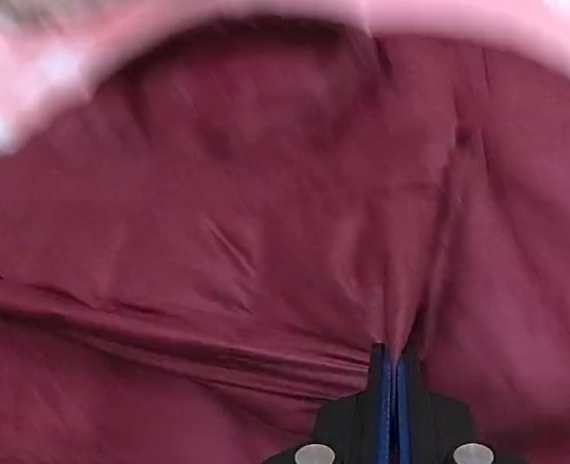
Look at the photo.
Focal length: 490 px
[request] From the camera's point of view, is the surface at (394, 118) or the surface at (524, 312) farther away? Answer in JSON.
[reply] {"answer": "surface at (394, 118)"}
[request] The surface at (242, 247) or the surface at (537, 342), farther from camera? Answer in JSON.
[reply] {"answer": "surface at (242, 247)"}
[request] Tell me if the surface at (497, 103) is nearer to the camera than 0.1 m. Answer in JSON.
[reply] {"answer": false}
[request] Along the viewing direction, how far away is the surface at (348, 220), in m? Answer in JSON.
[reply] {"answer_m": 0.216}
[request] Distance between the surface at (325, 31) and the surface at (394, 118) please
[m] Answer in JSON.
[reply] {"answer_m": 0.110}
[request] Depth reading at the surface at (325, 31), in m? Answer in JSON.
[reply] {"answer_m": 0.326}
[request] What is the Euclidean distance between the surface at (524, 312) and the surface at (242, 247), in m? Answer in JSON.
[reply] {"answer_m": 0.128}
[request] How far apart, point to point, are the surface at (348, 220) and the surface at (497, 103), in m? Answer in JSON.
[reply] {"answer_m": 0.114}
